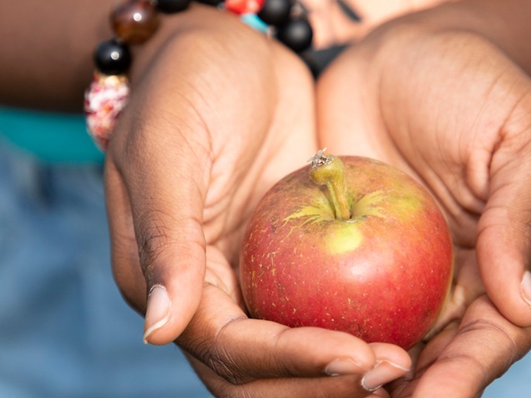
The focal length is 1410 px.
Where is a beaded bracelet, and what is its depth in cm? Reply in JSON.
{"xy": [177, 1], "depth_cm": 47.8}
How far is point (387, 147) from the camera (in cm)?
48.8
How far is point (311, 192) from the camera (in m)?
0.45
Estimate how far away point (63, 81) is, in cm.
51.3
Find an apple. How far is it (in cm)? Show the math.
Location: (349, 251)
Opposite edges: (246, 236), (452, 268)
Size in pixels = √((452 − 246)² + (268 − 236)²) = 208 px
True size ≈ 6.4 cm
Distance from the camera = focal length × true size ÷ size in pixels = 1410 × 6.4 ÷ 208 = 43.4 cm
